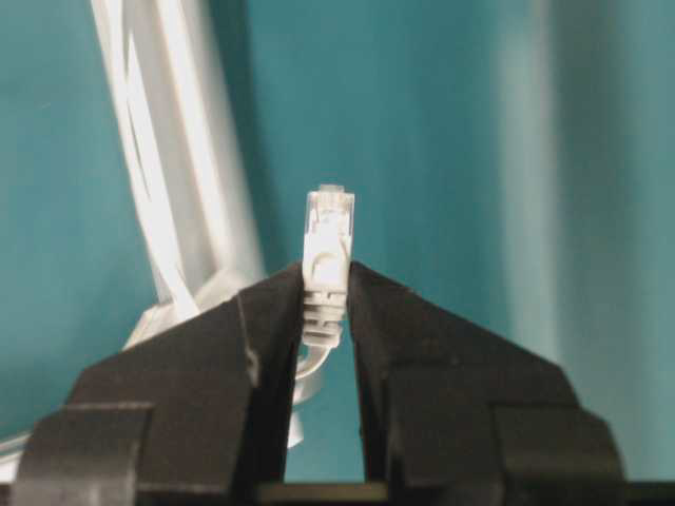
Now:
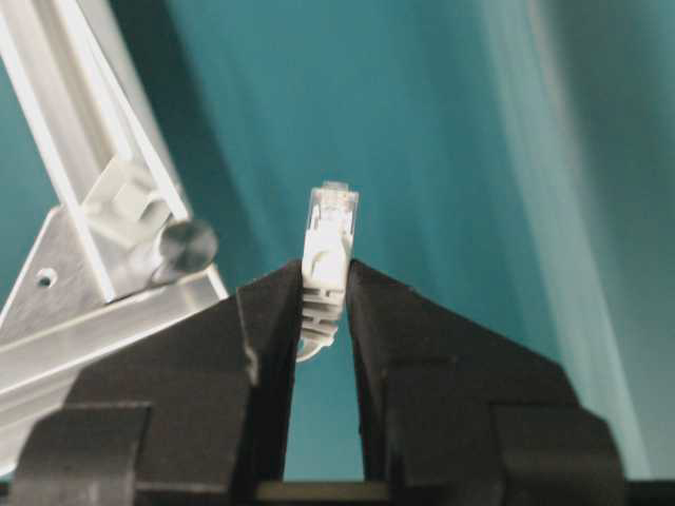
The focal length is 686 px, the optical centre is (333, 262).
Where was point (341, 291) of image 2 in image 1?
moved
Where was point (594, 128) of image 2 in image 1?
[576, 267]
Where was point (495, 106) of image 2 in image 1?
[503, 245]
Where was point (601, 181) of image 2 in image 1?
[576, 312]
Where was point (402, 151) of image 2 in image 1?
[427, 276]
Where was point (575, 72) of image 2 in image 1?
[568, 220]
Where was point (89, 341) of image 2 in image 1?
hidden
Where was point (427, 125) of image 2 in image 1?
[449, 257]
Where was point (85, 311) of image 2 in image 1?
hidden
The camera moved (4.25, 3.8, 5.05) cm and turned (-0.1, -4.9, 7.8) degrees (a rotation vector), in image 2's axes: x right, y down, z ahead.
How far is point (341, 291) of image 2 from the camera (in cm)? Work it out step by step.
Match in image 1: it moved, so can't triangulate
Depth by eye: about 15.3 cm
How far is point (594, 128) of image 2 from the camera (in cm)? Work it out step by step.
Match in image 1: (576, 267)
Lens distortion: small
Corrected for the turn = (576, 267) rotated by (0.1, 4.9, -7.8) degrees = (642, 228)
Shift in y = 228 - 128 = 100 px
Pixels from centre = 228 - 262 = -34 px
Depth = (focal length * move down - pixels from centre * move ahead) / shift = (686 * 3.8 - (-34) * 5.05) / 100 = (2606.8 - (-171.7)) / 100 = 2778.5 / 100 = 27.8 cm
